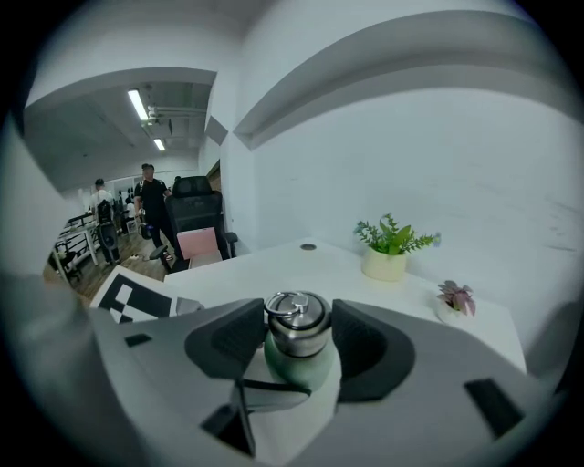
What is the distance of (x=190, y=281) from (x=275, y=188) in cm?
71.4

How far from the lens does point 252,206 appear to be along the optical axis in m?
1.177

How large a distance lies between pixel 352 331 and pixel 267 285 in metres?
0.291

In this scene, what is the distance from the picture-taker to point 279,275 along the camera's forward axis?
369mm

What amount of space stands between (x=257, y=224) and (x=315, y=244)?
745 mm

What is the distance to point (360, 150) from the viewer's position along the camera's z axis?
412 mm

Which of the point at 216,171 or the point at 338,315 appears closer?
the point at 338,315

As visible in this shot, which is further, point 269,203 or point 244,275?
point 269,203

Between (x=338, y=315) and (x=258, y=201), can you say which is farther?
(x=258, y=201)

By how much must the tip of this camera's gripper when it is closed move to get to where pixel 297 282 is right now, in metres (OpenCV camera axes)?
(0.009, 0.074, 0.236)

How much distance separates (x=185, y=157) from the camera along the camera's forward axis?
11.139 ft

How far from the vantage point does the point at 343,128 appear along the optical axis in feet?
1.426

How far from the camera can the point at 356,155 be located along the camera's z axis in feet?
1.405

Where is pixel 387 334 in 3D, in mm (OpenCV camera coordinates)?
(41, 45, 46)

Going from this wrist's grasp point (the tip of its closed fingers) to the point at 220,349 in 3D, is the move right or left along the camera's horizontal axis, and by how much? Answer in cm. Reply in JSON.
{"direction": "left", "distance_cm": 3.0}

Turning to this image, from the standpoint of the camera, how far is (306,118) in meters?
0.552

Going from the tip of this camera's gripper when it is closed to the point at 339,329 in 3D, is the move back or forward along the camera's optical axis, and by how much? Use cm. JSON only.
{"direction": "back", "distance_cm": 2.7}

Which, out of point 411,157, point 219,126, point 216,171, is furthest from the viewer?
point 216,171

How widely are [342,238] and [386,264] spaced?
0.243 m

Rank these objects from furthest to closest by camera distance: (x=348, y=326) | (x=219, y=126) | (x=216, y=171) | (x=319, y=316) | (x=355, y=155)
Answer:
(x=216, y=171), (x=219, y=126), (x=355, y=155), (x=319, y=316), (x=348, y=326)

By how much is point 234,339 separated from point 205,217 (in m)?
1.359

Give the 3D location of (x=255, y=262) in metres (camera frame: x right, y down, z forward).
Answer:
(-0.132, 0.095, 0.435)

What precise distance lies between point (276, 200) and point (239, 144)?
0.643m

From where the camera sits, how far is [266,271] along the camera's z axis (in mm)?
389

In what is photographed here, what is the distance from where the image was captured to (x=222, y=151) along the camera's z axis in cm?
111.7

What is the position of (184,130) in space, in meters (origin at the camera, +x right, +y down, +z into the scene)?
(-3.315, -3.050, 2.831)

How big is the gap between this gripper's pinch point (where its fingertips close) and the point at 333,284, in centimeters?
26.0
